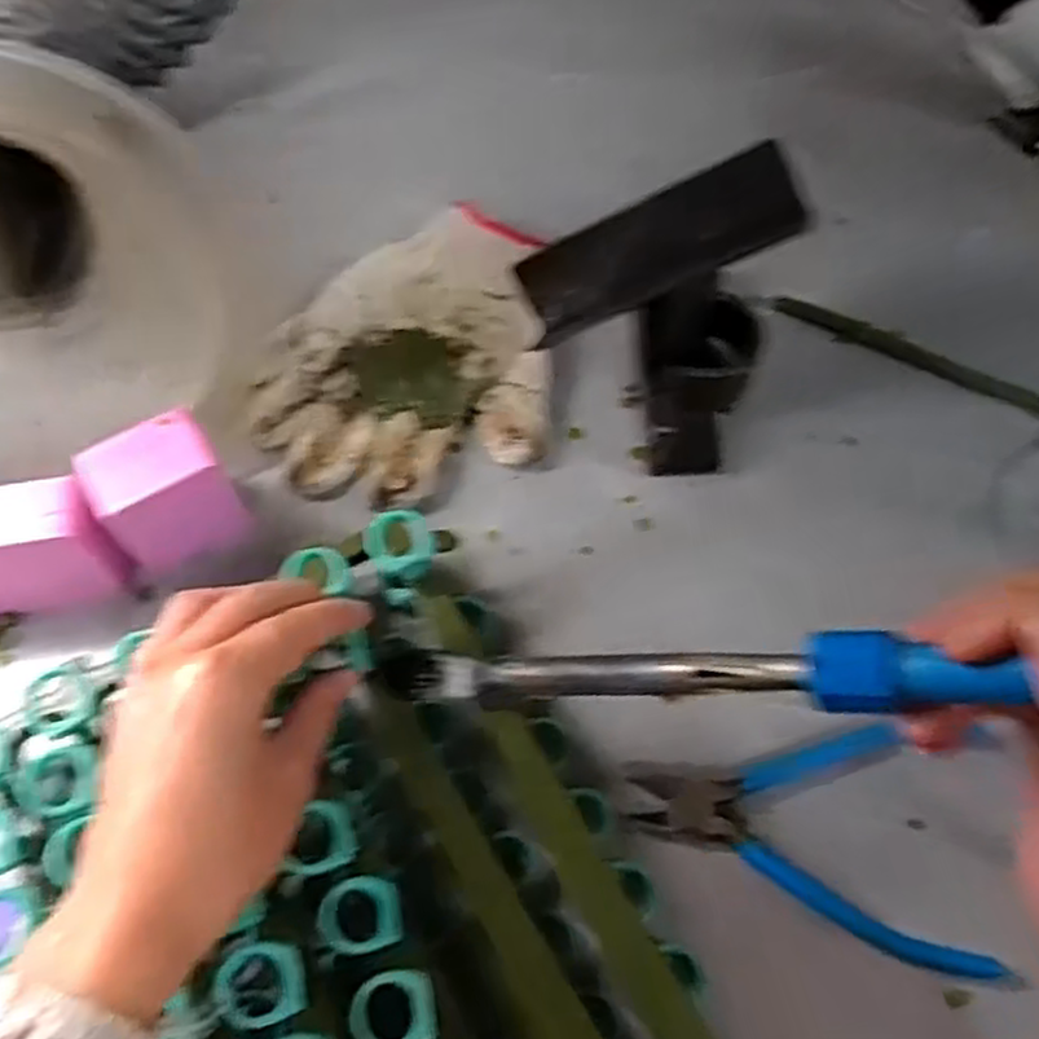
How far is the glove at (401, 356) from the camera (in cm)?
52.0
